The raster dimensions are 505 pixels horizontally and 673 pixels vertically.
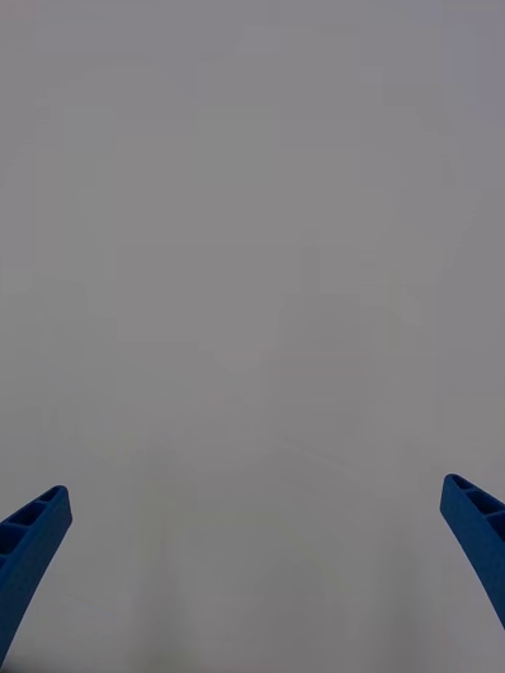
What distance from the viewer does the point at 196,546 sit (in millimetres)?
257

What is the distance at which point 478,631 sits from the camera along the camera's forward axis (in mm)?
245

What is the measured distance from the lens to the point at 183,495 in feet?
0.835

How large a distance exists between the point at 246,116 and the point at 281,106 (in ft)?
0.060

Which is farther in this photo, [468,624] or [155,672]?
[155,672]

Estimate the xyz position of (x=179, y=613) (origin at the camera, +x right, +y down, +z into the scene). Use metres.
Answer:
(-0.040, 0.150, 0.263)

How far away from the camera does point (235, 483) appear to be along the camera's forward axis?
25.0cm

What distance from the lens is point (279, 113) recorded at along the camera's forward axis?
258 millimetres

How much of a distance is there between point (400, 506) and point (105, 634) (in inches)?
7.10

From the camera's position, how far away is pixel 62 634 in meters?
0.279

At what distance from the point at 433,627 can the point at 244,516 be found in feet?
0.368

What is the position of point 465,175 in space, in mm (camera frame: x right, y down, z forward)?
(103, -78, 243)

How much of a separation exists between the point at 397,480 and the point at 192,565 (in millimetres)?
116

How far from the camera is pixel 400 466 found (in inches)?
9.47

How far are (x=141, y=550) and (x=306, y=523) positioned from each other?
3.49 inches

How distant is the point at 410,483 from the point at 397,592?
2.33 inches

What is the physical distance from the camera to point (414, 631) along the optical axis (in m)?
0.249

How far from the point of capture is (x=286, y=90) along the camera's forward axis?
25.7cm

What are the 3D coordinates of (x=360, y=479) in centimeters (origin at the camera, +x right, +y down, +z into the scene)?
(5.3, 7.0, 24.3)
